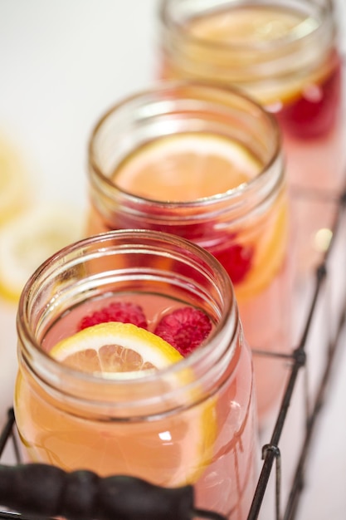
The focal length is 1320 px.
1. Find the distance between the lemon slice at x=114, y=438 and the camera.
Approx. 38.4 cm.
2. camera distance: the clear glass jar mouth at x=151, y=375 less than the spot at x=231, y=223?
Yes.
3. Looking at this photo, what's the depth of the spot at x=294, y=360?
Approx. 47.1 cm.
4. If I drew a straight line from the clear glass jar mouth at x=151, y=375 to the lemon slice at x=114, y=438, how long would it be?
Approx. 2.6 cm.
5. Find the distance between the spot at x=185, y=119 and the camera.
Approx. 54.1 cm.
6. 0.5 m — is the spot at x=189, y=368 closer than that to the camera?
Yes.
